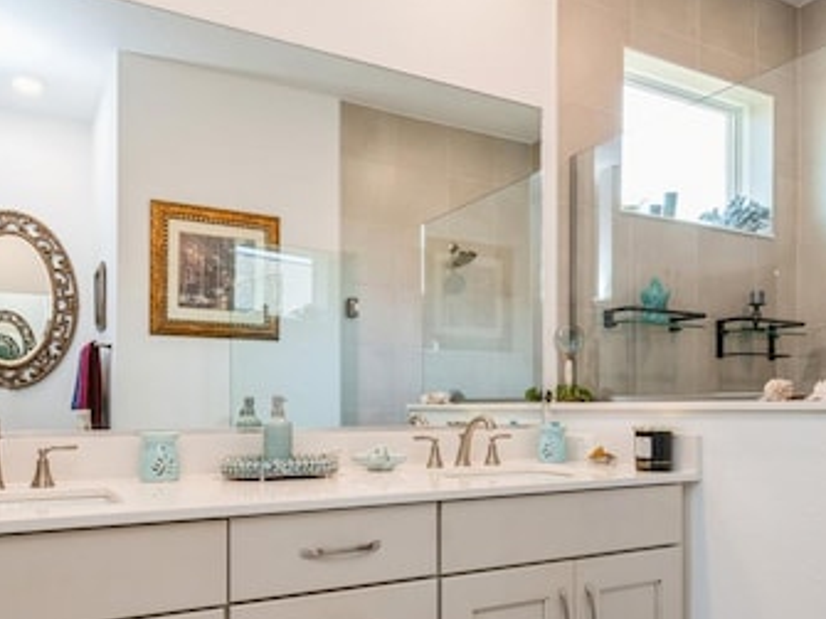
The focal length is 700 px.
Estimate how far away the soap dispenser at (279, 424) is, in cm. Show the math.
Edge pixels: (277, 394), (277, 461)
Physical span ≈ 17.2 cm
Span in pixels = 461 − 394 = 67 px
Distance = focal length × physical span ÷ span in pixels = 700 × 17.2 ÷ 67 = 179.7 cm
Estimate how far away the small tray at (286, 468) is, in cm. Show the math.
Edge pixels: (220, 469), (338, 467)
Physical span ≈ 28.4 cm
Span in pixels = √((338 − 220)² + (469 − 467)²) = 118 px
Distance = focal length × physical span ÷ span in pixels = 700 × 28.4 ÷ 118 = 168.5 cm
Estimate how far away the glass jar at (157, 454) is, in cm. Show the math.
Edge pixels: (160, 431), (160, 482)
Physical span ≈ 12.1 cm
Span in pixels = 482 − 431 = 51 px
Distance = focal length × physical span ÷ span in pixels = 700 × 12.1 ÷ 51 = 166.1 cm
